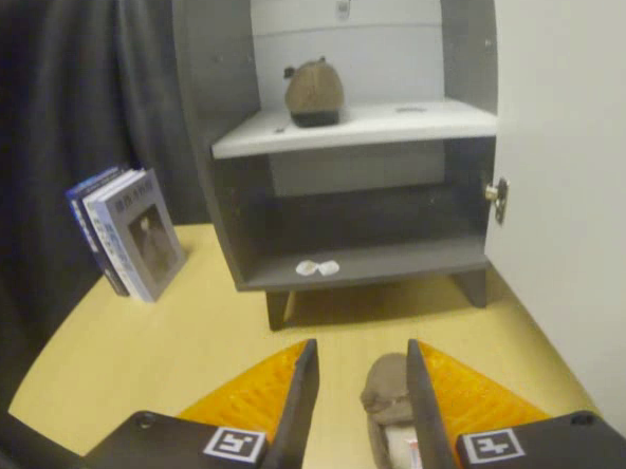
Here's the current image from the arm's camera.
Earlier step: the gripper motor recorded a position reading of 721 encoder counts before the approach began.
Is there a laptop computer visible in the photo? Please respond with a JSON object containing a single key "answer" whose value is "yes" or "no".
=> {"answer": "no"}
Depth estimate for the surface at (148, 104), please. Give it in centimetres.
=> 82.0 cm
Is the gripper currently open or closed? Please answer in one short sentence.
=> The gripper is open.
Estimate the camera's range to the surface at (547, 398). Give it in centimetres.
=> 32.5 cm
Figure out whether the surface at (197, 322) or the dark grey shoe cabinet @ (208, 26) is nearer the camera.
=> the dark grey shoe cabinet @ (208, 26)
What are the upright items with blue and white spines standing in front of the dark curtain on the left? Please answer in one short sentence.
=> They are books.
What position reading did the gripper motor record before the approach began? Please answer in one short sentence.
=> The gripper motor recorded a position reading of 721 encoder counts.
